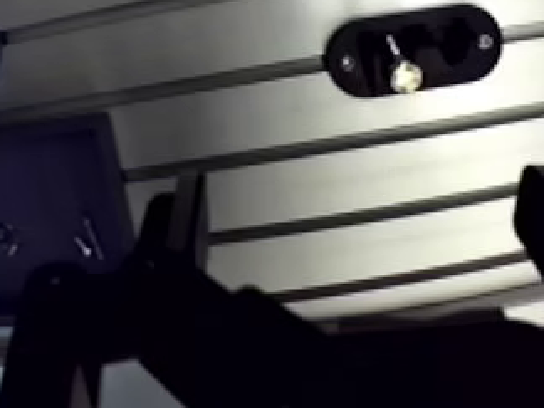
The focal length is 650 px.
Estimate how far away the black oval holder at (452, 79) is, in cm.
37.9
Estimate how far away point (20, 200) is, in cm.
39.9
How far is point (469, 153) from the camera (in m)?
0.381
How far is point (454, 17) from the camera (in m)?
0.349
